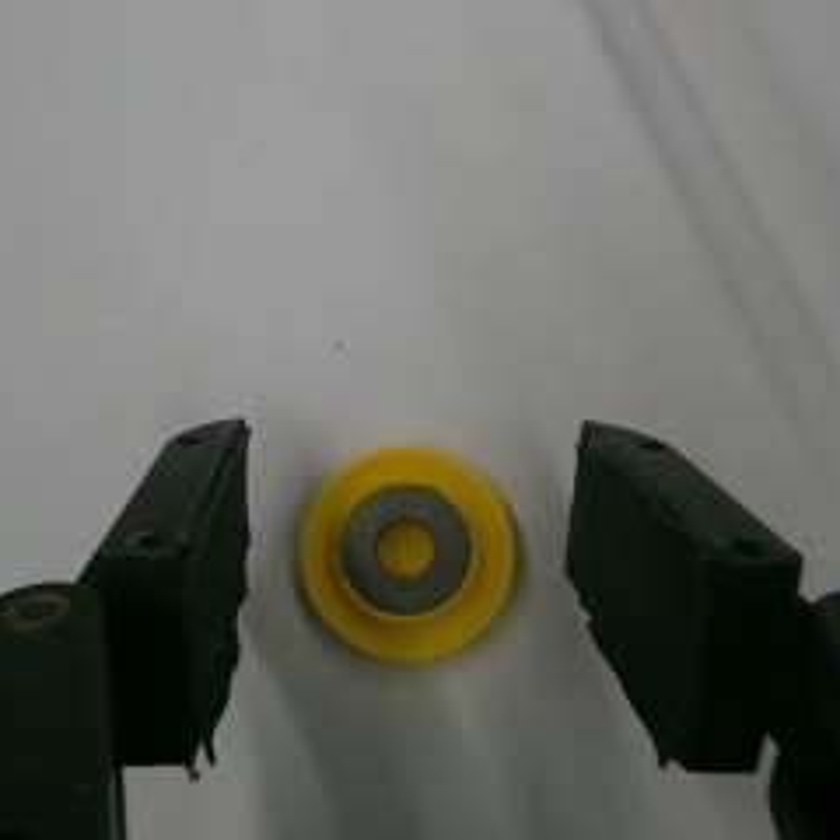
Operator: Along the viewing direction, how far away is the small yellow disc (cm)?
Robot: ~10.6 centimetres
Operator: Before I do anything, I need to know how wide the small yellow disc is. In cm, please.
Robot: ~3.0 centimetres
